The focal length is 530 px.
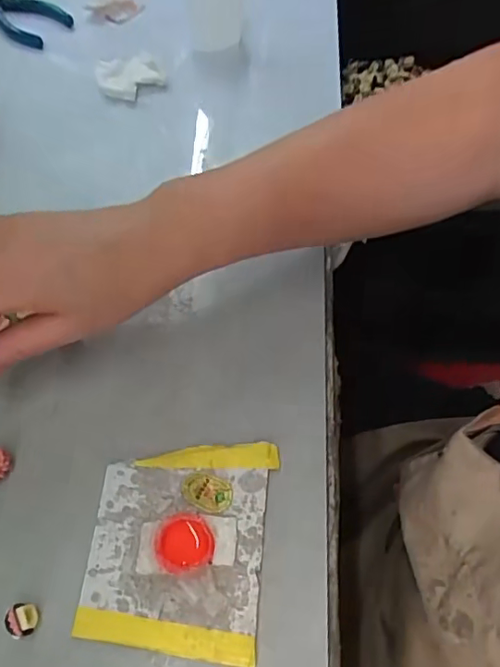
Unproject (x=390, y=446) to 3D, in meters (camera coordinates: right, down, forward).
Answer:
(0.125, 0.105, 0.479)

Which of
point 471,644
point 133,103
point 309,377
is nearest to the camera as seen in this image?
point 471,644

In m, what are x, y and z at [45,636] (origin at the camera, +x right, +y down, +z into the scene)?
(-0.101, 0.150, 0.229)

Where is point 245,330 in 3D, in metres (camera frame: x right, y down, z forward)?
(-0.004, 0.001, 0.344)

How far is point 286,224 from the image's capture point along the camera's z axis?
30.1cm

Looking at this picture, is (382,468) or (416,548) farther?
(382,468)

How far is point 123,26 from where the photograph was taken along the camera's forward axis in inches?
20.42

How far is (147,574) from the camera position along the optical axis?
9.69 inches

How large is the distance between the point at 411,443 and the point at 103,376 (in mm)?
289

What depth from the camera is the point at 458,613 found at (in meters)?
0.231

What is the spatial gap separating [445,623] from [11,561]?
21.9 cm

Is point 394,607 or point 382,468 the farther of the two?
point 382,468

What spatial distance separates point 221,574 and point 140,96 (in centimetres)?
38.2

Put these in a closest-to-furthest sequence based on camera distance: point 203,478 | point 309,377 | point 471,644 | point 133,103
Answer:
point 471,644 < point 203,478 < point 309,377 < point 133,103

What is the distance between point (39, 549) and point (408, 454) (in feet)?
1.086

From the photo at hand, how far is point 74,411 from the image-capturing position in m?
0.298

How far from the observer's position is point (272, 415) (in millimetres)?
309

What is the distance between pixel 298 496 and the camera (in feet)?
0.908

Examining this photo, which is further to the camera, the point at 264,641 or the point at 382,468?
the point at 382,468

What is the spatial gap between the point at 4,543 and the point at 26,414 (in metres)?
0.075

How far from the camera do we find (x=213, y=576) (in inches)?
9.70

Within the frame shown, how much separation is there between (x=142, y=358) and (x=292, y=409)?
98 mm

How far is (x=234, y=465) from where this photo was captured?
282 mm
